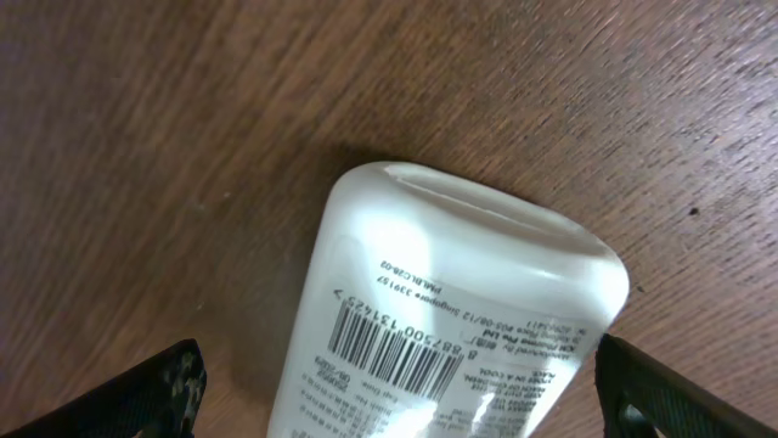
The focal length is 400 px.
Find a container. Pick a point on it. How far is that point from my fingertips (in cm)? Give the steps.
Where the fingertips would meet: pixel (384, 362), depth: about 9.5 cm
Container: pixel (466, 291), depth: about 7.0 cm
Forward = object depth - fingertip depth = 7.0 - 9.5 = -2.5 cm
Right of the fingertips: about 1.4 cm
Down from the fingertips: about -2.2 cm
Total distance = sqrt(forward^2 + right^2 + down^2) = sqrt((-2.5)^2 + 1.4^2 + (-2.2)^2) = 3.6 cm
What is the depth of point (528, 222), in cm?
8.1
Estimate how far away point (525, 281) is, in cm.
6.9
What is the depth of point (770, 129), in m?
0.081
